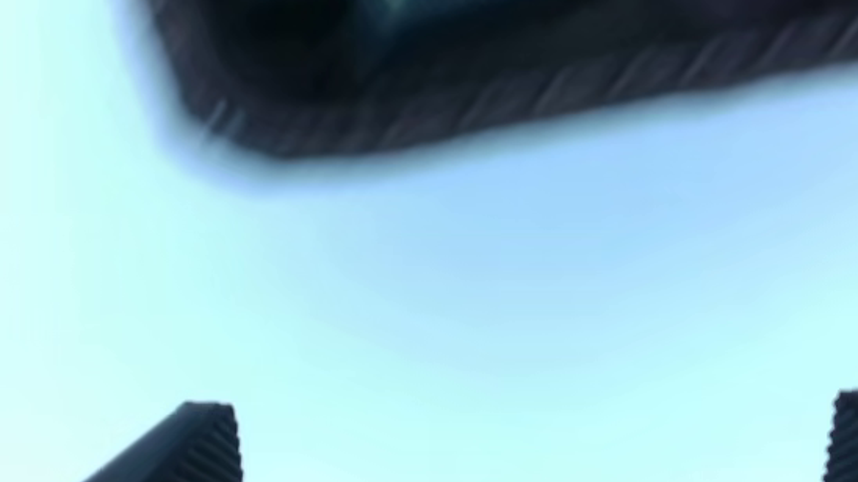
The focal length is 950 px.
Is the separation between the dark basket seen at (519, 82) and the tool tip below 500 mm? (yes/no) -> Yes
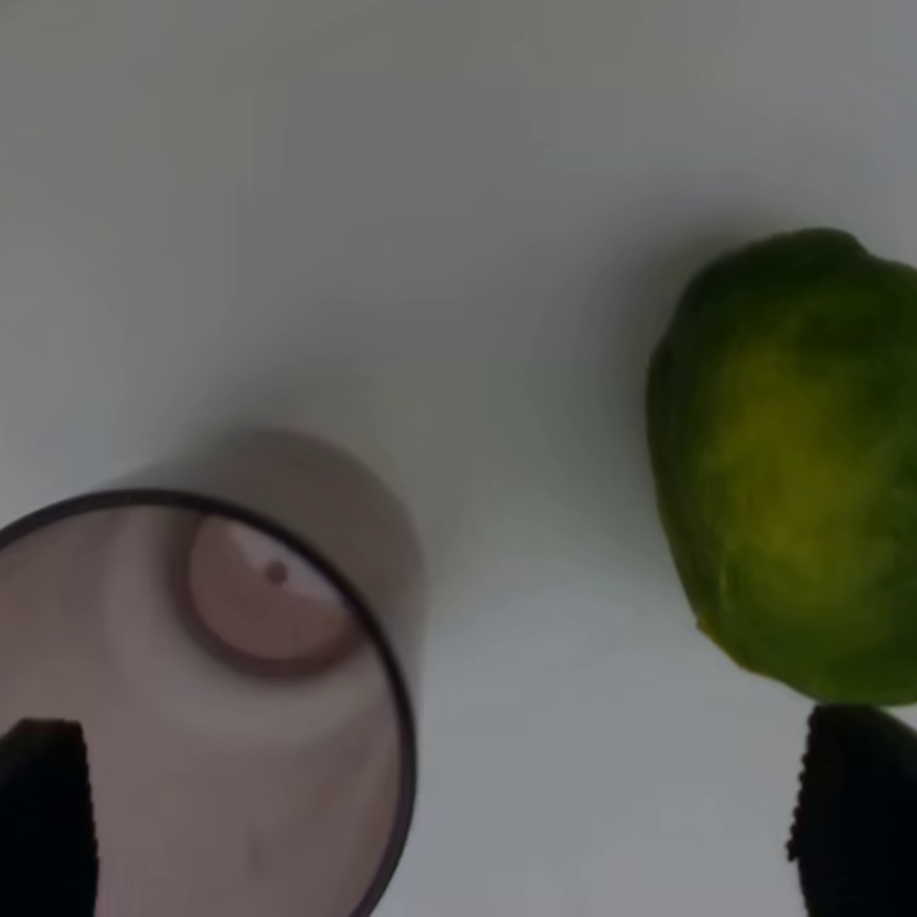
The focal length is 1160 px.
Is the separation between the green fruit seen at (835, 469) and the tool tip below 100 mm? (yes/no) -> Yes
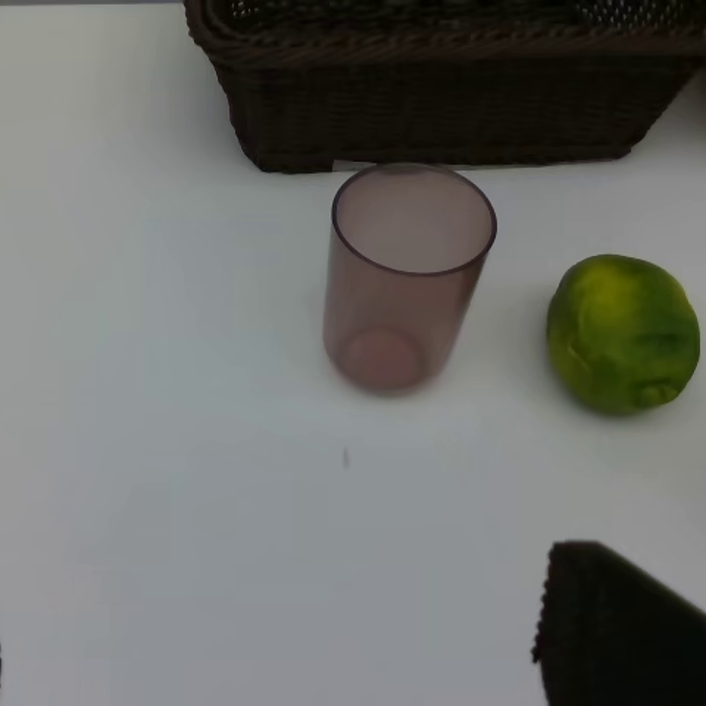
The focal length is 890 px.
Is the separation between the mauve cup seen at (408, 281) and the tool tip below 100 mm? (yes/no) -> No
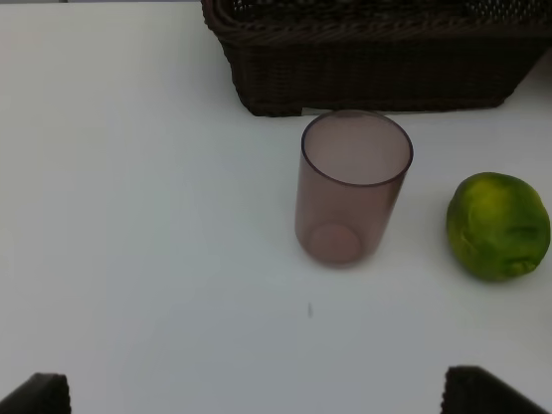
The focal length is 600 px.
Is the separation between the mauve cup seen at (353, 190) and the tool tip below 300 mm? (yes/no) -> Yes
